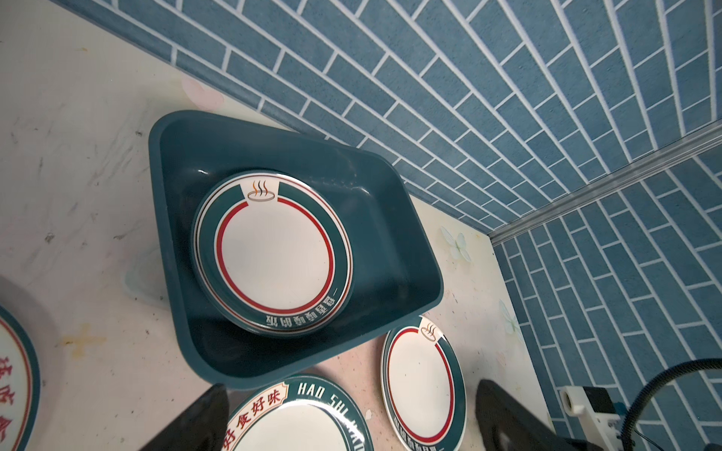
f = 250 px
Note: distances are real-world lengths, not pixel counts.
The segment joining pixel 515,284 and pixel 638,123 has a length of 17.3 in.
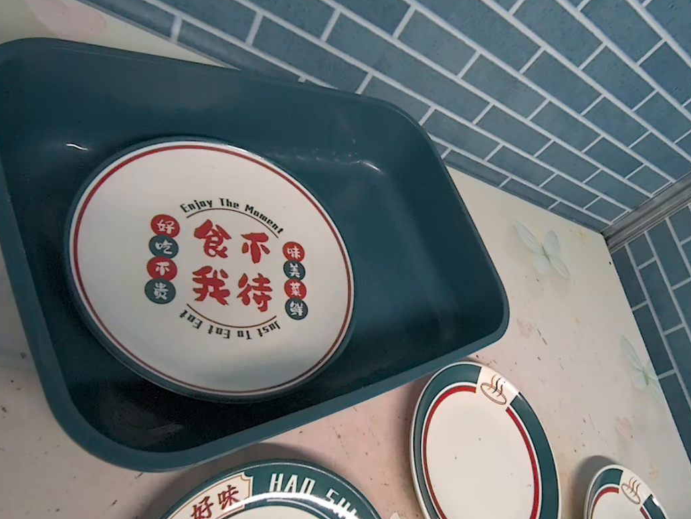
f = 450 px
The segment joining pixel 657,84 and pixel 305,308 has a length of 21.3 in.
